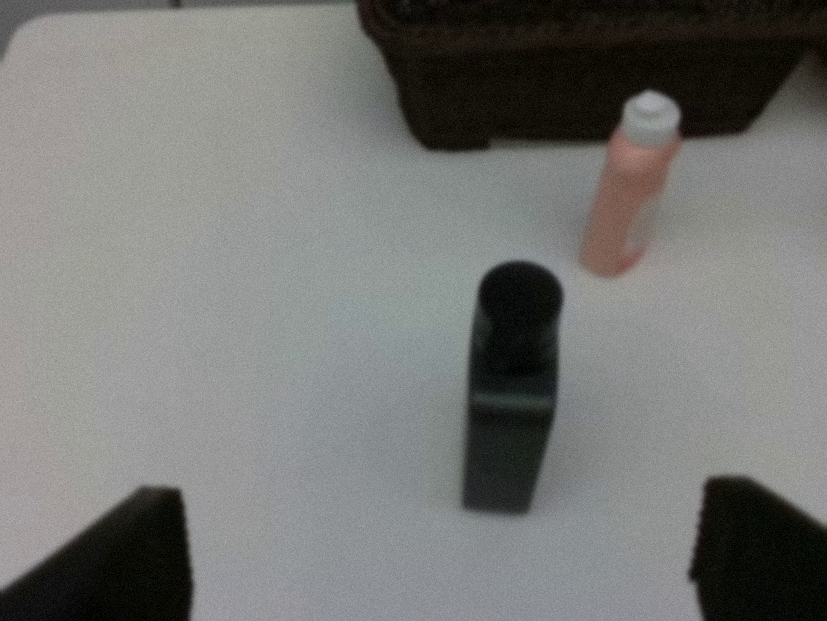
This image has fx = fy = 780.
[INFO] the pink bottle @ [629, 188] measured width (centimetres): 3
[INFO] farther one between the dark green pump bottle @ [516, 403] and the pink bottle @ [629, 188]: pink bottle
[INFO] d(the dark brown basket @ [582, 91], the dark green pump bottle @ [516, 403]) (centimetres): 27
